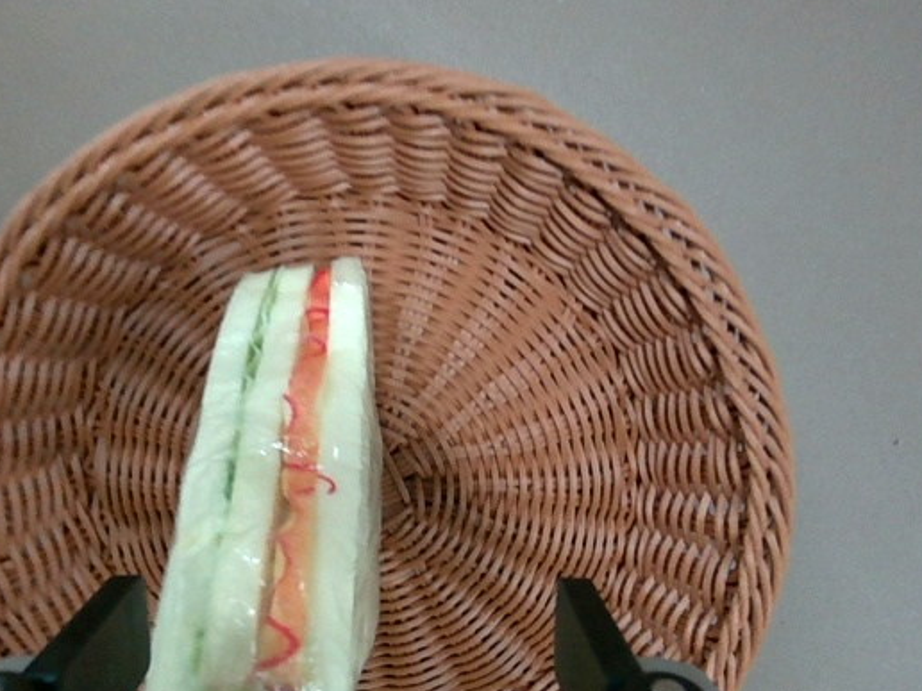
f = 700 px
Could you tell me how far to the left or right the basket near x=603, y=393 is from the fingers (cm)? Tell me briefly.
Roughly 8.8 cm to the right.
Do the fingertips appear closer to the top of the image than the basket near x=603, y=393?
No.
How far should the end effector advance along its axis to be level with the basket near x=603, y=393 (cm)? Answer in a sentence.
The basket near x=603, y=393 is 10.9 cm ahead.
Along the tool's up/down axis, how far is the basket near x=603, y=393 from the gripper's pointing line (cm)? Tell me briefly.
Approximately 2.4 cm up.
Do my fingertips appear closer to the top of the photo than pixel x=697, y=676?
Yes.
